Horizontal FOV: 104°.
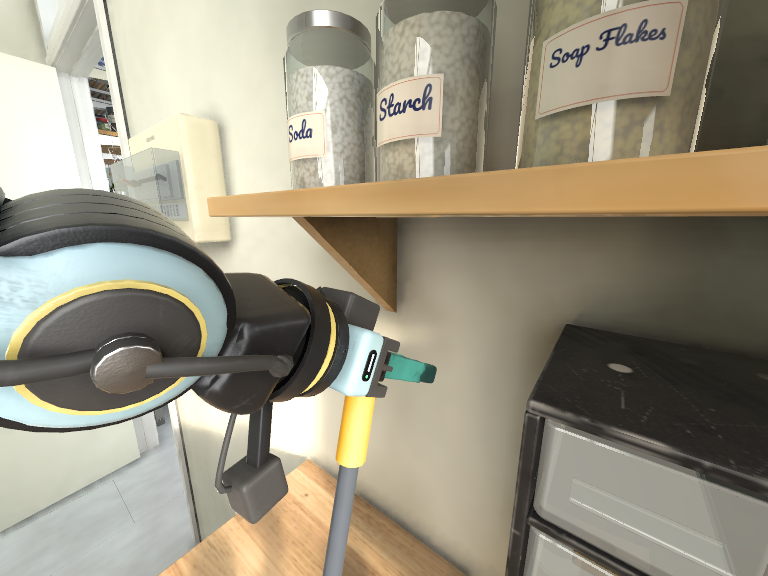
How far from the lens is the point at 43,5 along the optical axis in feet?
4.33

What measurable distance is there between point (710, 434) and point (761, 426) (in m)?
0.03

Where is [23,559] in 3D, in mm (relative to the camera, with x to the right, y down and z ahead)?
(-1517, 1143, 1258)

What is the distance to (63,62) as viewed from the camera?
1.29 m

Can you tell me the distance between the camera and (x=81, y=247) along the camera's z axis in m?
0.08

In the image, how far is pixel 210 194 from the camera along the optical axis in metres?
0.61

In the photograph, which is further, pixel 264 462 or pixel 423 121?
pixel 423 121

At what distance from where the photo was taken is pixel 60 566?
1.23 m

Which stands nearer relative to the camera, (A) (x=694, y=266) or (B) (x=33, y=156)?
(A) (x=694, y=266)

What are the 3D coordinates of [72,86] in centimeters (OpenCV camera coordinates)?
(-145.3, -94.0, 139.4)

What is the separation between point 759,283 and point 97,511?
2.36 meters

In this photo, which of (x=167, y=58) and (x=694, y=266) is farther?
(x=167, y=58)

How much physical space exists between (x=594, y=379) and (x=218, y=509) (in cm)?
136.3

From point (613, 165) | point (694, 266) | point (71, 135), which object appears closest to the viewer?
point (613, 165)

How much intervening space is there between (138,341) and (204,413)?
3.638 ft

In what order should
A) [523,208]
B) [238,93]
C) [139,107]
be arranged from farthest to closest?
[139,107] → [238,93] → [523,208]

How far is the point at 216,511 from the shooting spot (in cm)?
109.2

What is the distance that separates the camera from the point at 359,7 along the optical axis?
1.199 feet

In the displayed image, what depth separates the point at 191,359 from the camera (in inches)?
3.65

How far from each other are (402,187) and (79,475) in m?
2.37

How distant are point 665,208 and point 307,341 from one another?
159 mm

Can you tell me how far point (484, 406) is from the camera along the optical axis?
360 mm

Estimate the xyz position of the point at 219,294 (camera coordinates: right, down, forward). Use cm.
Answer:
(-5.9, 0.2, 10.7)
